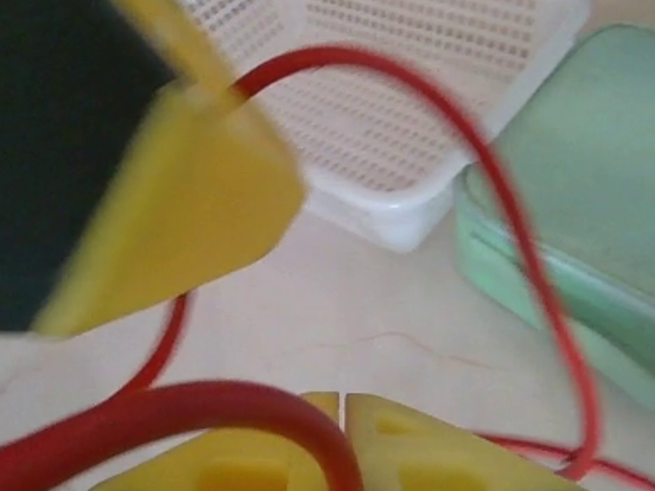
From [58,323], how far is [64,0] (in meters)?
0.037

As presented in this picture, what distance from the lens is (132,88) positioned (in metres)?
0.065

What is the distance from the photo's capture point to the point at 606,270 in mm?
351

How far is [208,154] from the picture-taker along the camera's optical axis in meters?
0.074

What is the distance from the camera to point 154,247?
79mm

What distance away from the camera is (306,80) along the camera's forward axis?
2.092 ft

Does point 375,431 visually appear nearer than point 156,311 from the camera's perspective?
Yes

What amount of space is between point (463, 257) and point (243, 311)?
0.162 meters

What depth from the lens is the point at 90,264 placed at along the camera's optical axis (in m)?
0.074

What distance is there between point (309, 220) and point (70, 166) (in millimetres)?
464

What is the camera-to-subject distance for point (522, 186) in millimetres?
396

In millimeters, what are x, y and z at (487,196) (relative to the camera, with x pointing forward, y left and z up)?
(395, -95, 30)

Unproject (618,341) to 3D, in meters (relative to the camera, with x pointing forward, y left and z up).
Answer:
(0.357, -0.156, -0.051)

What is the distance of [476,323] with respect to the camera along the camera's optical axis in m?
0.447

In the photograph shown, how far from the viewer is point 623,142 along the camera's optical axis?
40.4 centimetres

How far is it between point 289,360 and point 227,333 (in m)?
0.053

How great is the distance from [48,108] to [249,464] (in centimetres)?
4.3

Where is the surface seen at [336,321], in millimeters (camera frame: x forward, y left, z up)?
(468, -7, -52)

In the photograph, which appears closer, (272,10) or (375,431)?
(375,431)

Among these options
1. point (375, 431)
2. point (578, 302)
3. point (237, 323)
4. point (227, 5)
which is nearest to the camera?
point (375, 431)

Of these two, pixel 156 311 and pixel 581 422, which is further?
pixel 156 311

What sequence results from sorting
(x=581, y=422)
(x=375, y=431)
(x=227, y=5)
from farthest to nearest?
(x=227, y=5), (x=581, y=422), (x=375, y=431)

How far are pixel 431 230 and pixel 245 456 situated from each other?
0.435 metres
